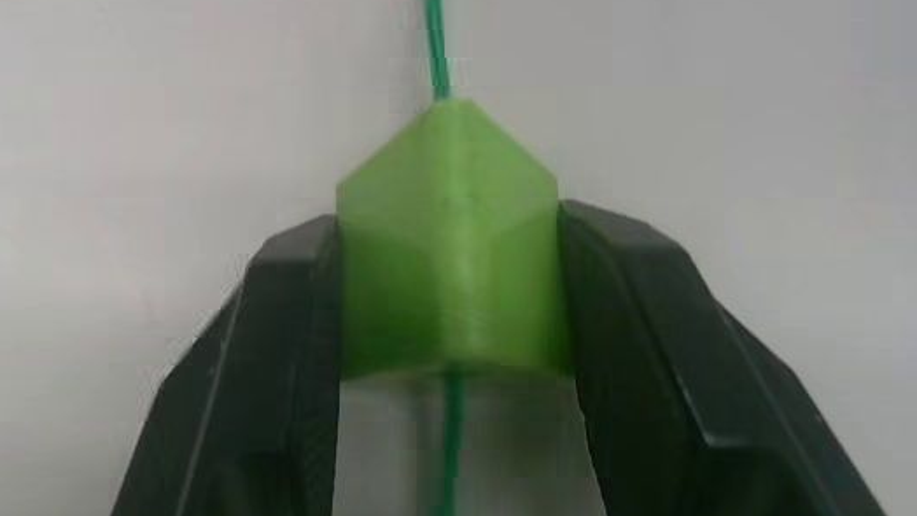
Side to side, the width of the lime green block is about 28 millimetres.
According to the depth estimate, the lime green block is 81 millimetres from the camera.
